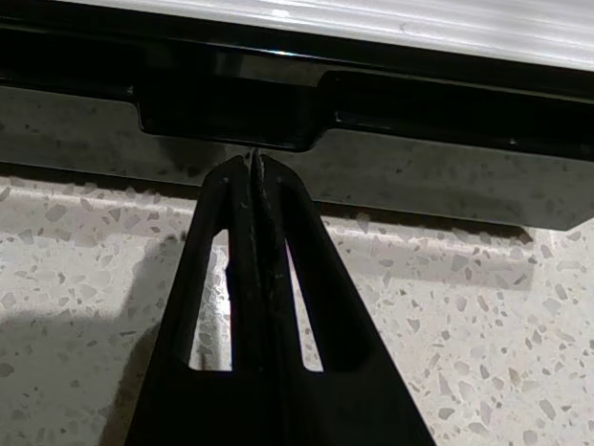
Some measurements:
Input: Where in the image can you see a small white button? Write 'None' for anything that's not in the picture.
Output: None
